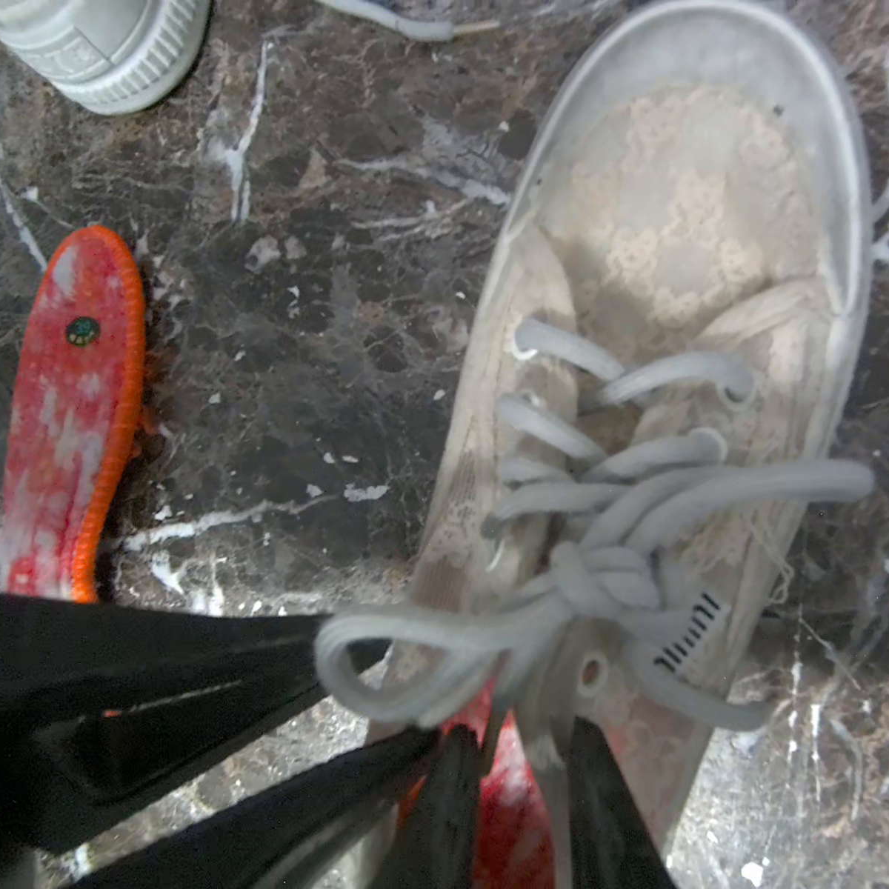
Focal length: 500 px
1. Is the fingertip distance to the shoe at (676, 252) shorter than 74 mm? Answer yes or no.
No.
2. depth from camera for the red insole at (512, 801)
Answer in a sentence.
It's about 103 mm away.
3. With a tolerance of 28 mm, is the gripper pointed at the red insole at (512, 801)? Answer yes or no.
Yes.
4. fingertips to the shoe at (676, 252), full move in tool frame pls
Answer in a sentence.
Move 38 mm right, 75 mm up and 69 mm forward.
